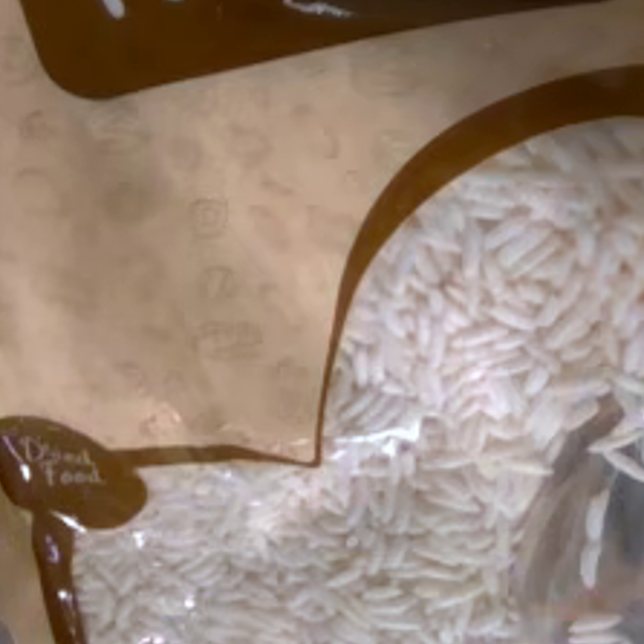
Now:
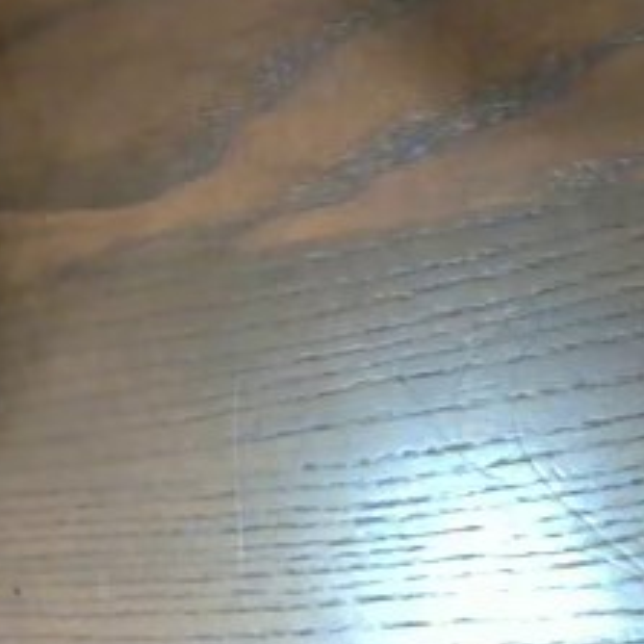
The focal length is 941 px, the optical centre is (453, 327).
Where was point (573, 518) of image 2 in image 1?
out of view
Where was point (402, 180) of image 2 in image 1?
out of view
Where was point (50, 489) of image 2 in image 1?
out of view
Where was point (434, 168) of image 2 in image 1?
out of view
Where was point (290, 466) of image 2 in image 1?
out of view
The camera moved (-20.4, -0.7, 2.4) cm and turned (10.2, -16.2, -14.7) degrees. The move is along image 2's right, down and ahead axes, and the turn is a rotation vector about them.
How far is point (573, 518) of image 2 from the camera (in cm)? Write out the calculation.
In image 1: out of view, so can't triangulate
Depth by eye ≈ 17.4 cm
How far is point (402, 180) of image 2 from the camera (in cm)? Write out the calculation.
In image 1: out of view, so can't triangulate
Depth by eye ≈ 16.9 cm
